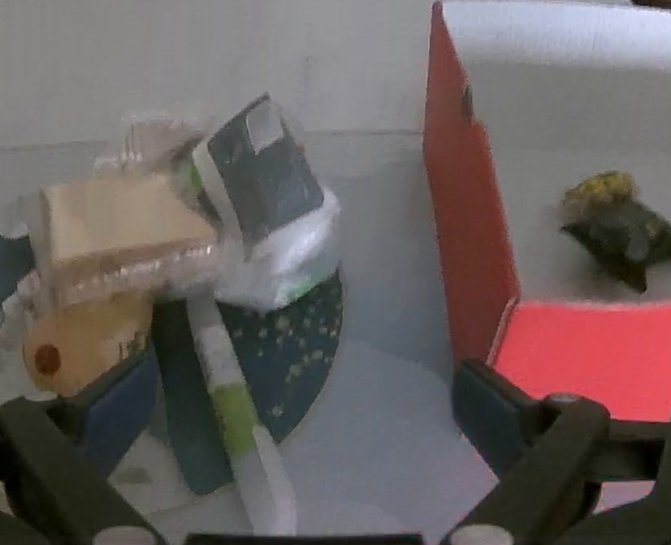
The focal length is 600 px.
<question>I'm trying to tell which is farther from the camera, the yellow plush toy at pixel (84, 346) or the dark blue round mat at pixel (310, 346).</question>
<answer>The dark blue round mat sits farther back.</answer>
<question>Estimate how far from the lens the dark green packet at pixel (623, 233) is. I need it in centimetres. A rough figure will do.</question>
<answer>It's roughly 29 centimetres from the lens.</answer>
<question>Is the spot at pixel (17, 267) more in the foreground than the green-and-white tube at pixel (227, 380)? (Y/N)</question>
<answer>N.</answer>
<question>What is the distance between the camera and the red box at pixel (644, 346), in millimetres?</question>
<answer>I'd estimate 195 millimetres.</answer>
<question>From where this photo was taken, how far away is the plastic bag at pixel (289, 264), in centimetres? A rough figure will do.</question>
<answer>29 centimetres from the camera.</answer>
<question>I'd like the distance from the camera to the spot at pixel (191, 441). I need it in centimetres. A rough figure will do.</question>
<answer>The camera is 27 centimetres from the spot at pixel (191, 441).</answer>
